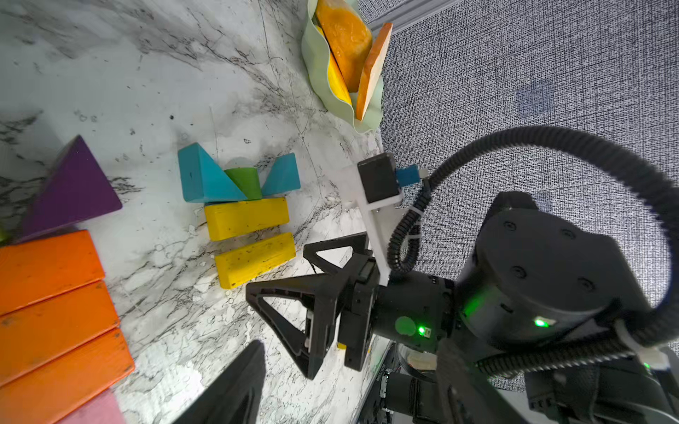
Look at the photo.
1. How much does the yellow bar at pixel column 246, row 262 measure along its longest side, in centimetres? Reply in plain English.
In the real world, the longest dimension of the yellow bar at pixel column 246, row 262 is about 8.5 centimetres.
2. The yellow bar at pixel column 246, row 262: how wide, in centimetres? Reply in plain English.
From the image, the width of the yellow bar at pixel column 246, row 262 is estimated at 2.9 centimetres.
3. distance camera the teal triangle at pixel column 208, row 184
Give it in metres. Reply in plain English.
In camera coordinates, the teal triangle at pixel column 208, row 184 has a depth of 0.182 metres.
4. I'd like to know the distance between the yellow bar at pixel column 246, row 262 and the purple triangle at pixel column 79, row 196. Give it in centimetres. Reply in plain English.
The distance from the yellow bar at pixel column 246, row 262 to the purple triangle at pixel column 79, row 196 is 11.9 centimetres.
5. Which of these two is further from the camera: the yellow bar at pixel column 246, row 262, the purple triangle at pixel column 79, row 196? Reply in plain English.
Seen from the camera, of the yellow bar at pixel column 246, row 262 and the purple triangle at pixel column 79, row 196 the further one is the yellow bar.
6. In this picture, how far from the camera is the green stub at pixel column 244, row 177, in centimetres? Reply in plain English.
The camera sees the green stub at pixel column 244, row 177 at a depth of 22.6 centimetres.
